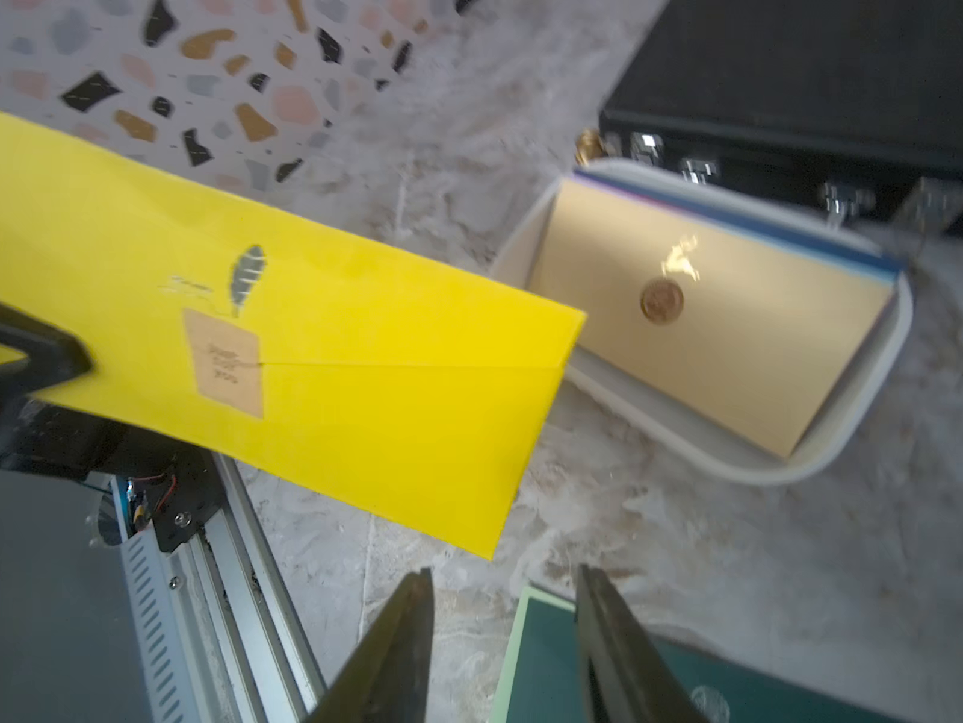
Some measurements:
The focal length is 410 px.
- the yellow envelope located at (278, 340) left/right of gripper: left
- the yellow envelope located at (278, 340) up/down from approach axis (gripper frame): up 33 mm
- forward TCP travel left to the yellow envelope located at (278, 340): 60 mm
